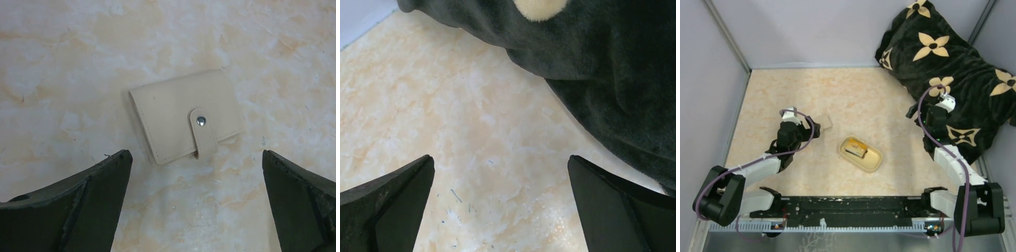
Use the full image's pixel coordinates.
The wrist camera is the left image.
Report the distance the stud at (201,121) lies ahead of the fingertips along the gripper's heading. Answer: The along-axis distance from the fingertips to the stud at (201,121) works out to 62 mm.
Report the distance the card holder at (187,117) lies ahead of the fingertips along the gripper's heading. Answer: The along-axis distance from the fingertips to the card holder at (187,117) works out to 64 mm.
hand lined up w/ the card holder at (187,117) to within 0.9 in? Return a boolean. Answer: False
